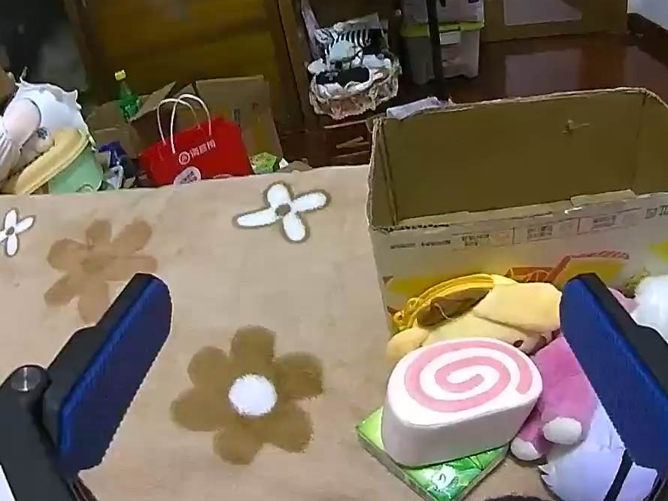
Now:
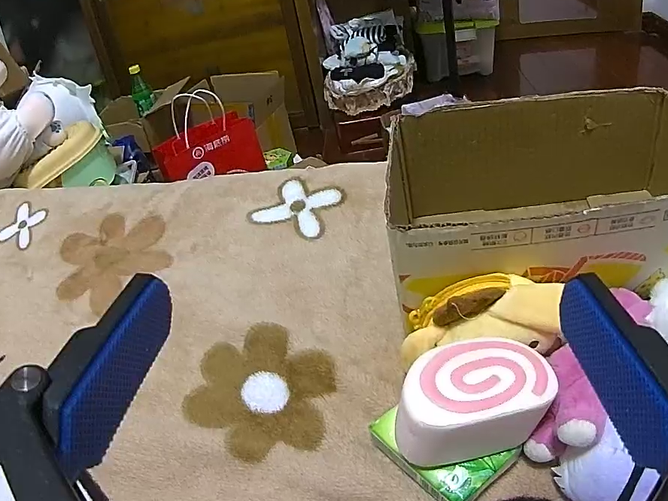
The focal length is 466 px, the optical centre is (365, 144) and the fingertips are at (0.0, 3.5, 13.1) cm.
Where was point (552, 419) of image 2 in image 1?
[538, 417]
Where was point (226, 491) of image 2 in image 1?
[215, 494]
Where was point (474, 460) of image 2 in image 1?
[460, 458]
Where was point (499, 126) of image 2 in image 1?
[481, 128]
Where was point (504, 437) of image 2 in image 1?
[490, 435]
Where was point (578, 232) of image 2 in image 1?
[559, 231]
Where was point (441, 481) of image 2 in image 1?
[428, 480]
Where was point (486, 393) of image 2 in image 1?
[470, 392]
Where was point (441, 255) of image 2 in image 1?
[425, 256]
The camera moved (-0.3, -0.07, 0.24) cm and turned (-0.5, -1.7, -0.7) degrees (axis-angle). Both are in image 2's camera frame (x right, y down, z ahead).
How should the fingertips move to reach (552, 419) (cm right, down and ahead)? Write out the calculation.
In image 1: (538, 417)
Lens distortion: too large to triangulate
Depth by eye ≈ 20.2 cm
Right of the camera ≈ 10.0 cm
Down from the camera ≈ 14.7 cm
Offset = (right, down, depth) − fingertips = (10.0, 14.7, 20.2) − (0.0, 3.5, 13.1) = (10.0, 11.2, 7.1) cm
Would closing now pinch that exact spot? no
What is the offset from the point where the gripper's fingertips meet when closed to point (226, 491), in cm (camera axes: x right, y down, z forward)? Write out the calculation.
In image 1: (215, 494)
Lens distortion: too large to triangulate
Depth by eye ≈ 22.1 cm
Right of the camera ≈ -8.7 cm
Down from the camera ≈ 21.7 cm
Offset = (right, down, depth) − fingertips = (-8.7, 21.7, 22.1) − (0.0, 3.5, 13.1) = (-8.7, 18.2, 9.0) cm
Would closing now pinch that exact spot? no
